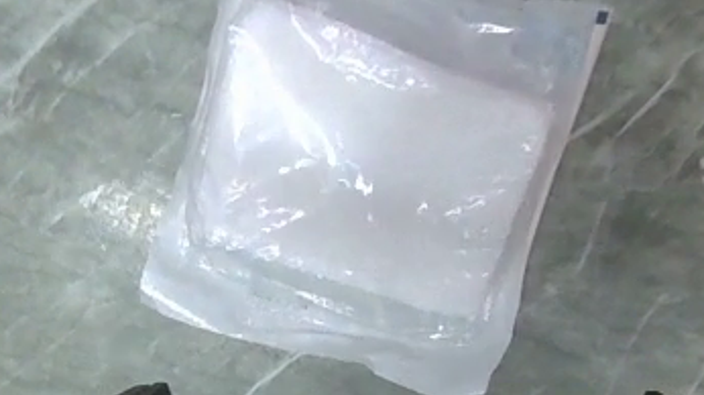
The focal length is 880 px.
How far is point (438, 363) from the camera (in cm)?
24.2
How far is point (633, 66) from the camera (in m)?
0.22
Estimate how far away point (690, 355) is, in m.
0.25
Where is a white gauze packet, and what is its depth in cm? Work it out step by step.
Pixel: (395, 76)
Edges: (202, 98), (542, 202)
Size in pixels = sqrt((542 - 202)^2 + (202 - 98)^2) = 356 px
Actual size ≈ 8.8 cm
Depth = focal length * actual size / size in pixels = 880 * 8.8 / 356 = 21.8 cm
